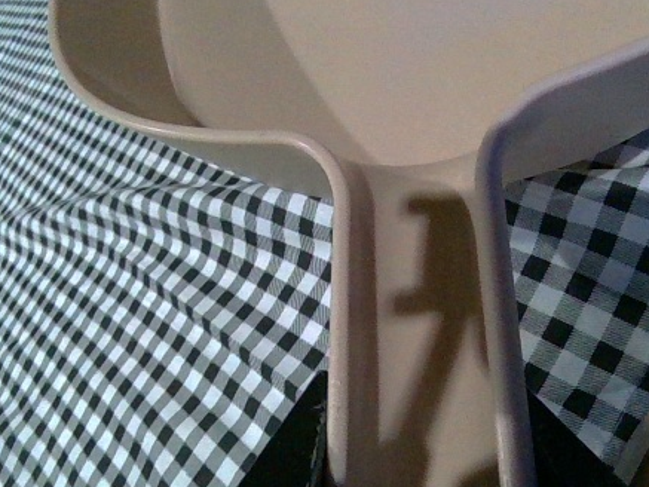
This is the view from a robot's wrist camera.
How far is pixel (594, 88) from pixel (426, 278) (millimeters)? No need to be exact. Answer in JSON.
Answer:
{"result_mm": 42}
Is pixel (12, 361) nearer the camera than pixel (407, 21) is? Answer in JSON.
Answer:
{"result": false}
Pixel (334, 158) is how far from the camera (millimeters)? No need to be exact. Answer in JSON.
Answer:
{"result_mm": 106}
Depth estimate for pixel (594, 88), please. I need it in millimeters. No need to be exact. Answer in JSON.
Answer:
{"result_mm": 95}
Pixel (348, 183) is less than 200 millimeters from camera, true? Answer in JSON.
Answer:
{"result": true}
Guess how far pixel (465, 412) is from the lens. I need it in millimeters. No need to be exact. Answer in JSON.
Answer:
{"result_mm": 86}
